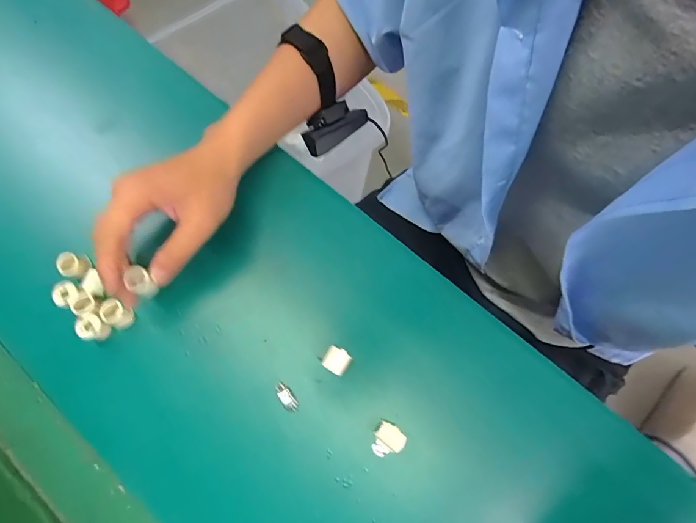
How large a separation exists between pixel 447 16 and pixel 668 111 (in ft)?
0.509

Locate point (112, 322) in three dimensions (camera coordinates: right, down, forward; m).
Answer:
(-0.202, 0.053, 0.344)

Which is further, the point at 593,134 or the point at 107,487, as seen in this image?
the point at 107,487

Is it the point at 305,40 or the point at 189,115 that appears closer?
the point at 305,40

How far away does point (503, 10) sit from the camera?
0.774 ft

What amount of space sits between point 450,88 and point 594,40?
0.113 m

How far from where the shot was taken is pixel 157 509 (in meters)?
0.321

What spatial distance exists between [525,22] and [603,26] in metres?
0.041

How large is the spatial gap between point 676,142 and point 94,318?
1.392ft

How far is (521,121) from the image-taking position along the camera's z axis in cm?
26.5

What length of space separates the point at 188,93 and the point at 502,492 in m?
0.833

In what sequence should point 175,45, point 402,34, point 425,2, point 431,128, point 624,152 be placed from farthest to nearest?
point 175,45, point 431,128, point 402,34, point 425,2, point 624,152

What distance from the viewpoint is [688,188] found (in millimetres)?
187

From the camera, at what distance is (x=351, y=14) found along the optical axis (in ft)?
1.232

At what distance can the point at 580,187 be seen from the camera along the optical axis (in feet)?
0.947

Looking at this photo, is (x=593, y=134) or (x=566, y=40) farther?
(x=593, y=134)

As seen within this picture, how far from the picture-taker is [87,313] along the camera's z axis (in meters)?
0.341

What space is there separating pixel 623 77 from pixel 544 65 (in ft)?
0.148

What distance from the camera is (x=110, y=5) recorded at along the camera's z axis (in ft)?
4.854

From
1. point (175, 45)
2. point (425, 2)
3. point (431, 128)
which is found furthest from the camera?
point (175, 45)

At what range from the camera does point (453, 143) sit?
1.136ft

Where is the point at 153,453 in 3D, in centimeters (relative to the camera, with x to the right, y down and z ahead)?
(-16.5, 16.3, 34.0)

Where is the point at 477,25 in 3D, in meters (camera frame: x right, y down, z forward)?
(0.086, -0.157, 0.267)
